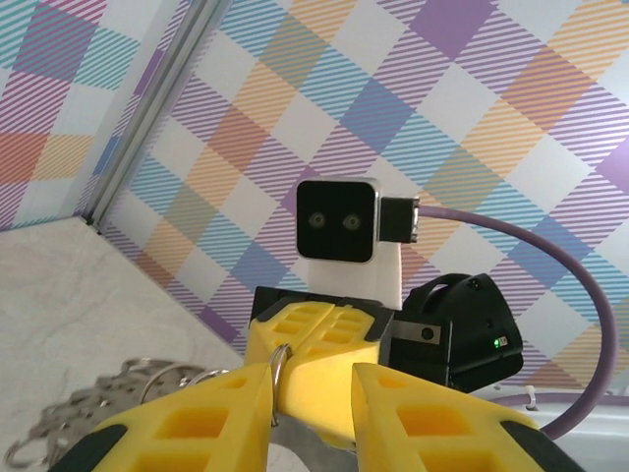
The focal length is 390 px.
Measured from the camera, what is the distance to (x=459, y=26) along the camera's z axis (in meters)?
0.569

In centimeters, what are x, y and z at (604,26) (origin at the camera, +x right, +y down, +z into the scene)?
(40.6, -29.0, 52.6)

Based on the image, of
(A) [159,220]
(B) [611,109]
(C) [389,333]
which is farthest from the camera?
(A) [159,220]

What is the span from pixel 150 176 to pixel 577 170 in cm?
73.5

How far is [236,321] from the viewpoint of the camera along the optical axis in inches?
30.50

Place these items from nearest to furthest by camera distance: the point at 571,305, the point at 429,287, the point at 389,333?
the point at 389,333 < the point at 429,287 < the point at 571,305

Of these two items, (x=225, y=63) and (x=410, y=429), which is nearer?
(x=410, y=429)

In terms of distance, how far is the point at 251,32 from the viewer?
646mm

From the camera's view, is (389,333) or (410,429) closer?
(410,429)

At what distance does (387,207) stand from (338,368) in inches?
3.73

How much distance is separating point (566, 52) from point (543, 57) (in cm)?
3.0

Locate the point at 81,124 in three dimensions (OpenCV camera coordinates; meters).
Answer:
(-0.362, -0.179, 0.607)

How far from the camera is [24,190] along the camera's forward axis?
59.8cm

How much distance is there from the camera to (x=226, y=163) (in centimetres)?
71.0

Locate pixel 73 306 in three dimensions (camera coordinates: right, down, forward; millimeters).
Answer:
(-347, 102, 564)

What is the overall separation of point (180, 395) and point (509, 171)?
63.6 cm

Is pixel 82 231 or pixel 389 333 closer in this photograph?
pixel 389 333

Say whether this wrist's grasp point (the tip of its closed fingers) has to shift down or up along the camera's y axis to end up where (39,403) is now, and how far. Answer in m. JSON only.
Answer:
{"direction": "down", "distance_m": 0.154}

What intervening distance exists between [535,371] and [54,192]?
2.900 ft

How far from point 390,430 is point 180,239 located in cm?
75.5

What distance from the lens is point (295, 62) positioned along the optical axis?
64.0cm

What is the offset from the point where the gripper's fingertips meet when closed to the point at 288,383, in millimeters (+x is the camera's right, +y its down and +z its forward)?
(-7, 8, 21)

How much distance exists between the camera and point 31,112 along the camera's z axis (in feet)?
1.699

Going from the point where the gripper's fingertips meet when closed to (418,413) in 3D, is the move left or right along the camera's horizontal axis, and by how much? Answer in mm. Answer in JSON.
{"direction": "right", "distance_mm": 20}

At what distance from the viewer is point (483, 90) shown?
581 millimetres

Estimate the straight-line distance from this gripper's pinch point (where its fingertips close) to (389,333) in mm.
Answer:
70

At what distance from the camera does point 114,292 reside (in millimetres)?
634
